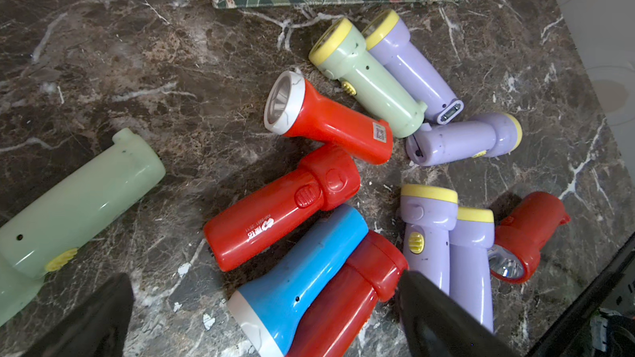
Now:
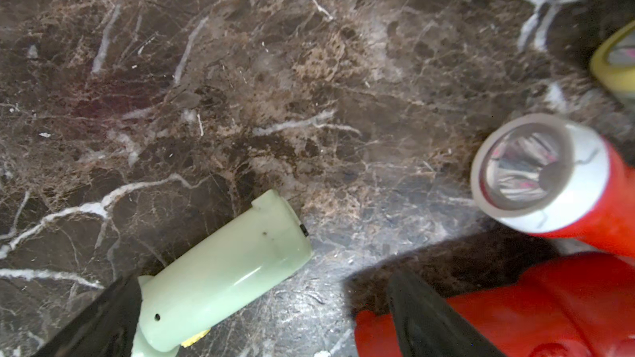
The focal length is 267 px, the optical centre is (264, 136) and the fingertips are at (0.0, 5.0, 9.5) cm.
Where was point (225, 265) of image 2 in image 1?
[93, 189]
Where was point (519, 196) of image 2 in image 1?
[279, 113]
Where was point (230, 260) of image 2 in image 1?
[98, 182]
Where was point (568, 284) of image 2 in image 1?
[312, 160]
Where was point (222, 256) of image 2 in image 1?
[90, 179]
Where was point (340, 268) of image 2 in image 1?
[192, 193]
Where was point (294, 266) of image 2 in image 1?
[152, 177]
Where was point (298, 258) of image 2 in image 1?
[155, 169]
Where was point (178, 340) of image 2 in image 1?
[43, 261]
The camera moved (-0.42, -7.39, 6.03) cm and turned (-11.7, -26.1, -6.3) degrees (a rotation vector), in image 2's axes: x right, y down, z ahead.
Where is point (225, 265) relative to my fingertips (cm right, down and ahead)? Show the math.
Same point in image 1: (93, 189)
Lens distortion: small
Without the rotation = (93, 189) rotated by (11.7, 26.1, 6.3) degrees = (233, 119)
Parallax in y = 119 - 265 = -146 px
Pixels from centre = 119 - 136 = -17 px
Depth = (focal length * move down - pixels from centre * move ahead) / parallax = (267 * (-7.39) - (-17) * 6.03) / (-146) = (-1973.13 - (-102.51)) / (-146) = -1870.62 / (-146) = 12.8 cm
Right of the camera: about -1.9 cm
Down from the camera: about 5.8 cm
From the fingertips = (right, down, depth) - fingertips = (-1.9, 5.8, 12.8) - (0.0, 5.0, 9.5) = (-1.9, 0.8, 3.3) cm
Between the fingers? no
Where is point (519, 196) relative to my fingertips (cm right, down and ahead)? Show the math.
Same point in image 1: (279, 113)
Lens distortion: small
Without the rotation = (279, 113) rotated by (11.7, 26.1, 6.3) degrees = (425, 57)
Parallax in y = 57 - 196 = -139 px
Pixels from centre = 57 - 136 = -79 px
Depth = (focal length * move down - pixels from centre * move ahead) / parallax = (267 * (-7.39) - (-79) * 6.03) / (-139) = (-1973.13 - (-476.37)) / (-139) = -1496.76 / (-139) = 10.8 cm
Right of the camera = (x - centre x) * depth / focal length = (519 - 264) * 10.8 / 267 = 10.3 cm
Down from the camera = (y - centre y) * depth / focal length = (196 - 136) * 10.8 / 267 = 2.4 cm
From the fingertips = (right, down, depth) - fingertips = (10.3, 2.4, 10.8) - (0.0, 5.0, 9.5) = (10.3, -2.6, 1.3) cm
Between the fingers? no
